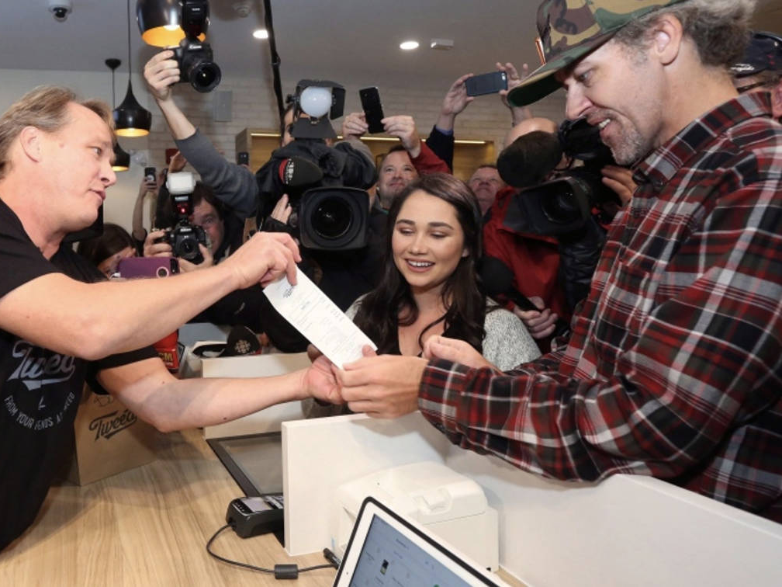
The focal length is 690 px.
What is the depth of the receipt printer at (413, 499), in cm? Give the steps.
Edge pixels: (335, 501), (498, 521)
Actual size ~ 26.1 cm
Size in the image = sqrt((498 - 335)**2 + (521 - 501)**2) = 164 px
Depth = focal length * actual size / size in the image = 690 * 26.1 / 164 = 109.8 cm
